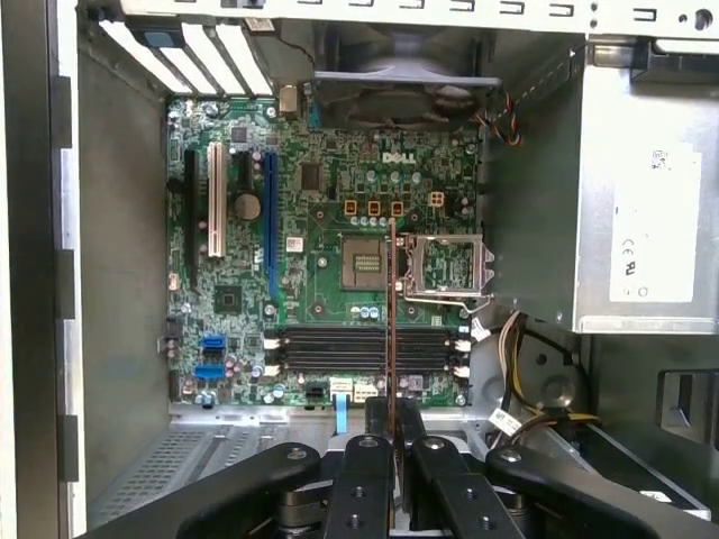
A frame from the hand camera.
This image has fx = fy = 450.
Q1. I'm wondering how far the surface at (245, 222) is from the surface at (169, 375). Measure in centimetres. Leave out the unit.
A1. 13.8

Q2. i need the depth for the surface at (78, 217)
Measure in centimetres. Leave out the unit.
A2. 20.1

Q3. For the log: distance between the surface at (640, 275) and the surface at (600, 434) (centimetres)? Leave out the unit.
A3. 15.9

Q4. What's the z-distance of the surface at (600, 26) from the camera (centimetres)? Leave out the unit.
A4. 19.5

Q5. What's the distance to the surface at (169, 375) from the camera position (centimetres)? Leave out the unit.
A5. 35.5

